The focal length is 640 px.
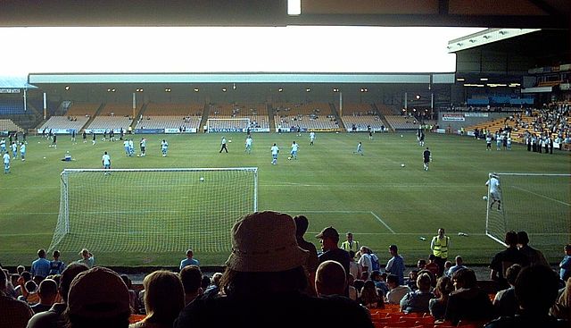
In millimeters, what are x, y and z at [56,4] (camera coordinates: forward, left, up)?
(6270, 2248, 1569)

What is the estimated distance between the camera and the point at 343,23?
710 centimetres

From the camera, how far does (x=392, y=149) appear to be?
51.8m

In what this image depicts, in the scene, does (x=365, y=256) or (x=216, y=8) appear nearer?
(x=216, y=8)

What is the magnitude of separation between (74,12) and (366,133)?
72.6m

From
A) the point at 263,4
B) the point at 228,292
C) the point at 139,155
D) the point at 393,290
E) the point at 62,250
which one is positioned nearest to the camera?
the point at 228,292

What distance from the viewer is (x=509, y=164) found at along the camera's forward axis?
3969 cm

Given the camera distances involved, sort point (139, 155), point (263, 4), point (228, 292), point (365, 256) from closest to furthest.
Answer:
point (228, 292)
point (263, 4)
point (365, 256)
point (139, 155)

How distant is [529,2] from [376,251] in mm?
11527

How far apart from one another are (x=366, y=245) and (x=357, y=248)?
86cm

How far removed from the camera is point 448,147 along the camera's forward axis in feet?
177

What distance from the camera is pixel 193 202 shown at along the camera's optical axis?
25.2 m

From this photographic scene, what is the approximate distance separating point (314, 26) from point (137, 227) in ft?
49.7

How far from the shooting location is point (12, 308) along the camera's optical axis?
13.9 feet

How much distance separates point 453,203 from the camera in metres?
25.6

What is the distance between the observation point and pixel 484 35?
65.1 m

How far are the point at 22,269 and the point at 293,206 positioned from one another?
43.5 feet

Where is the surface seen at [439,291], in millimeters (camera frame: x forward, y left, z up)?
(8203, -1978, -1640)

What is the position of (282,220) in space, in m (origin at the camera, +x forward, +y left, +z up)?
(2.54, 0.01, -0.22)

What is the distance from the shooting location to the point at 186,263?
12.9 m

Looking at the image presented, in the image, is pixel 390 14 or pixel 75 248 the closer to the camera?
pixel 390 14

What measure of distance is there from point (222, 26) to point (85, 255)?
810 centimetres
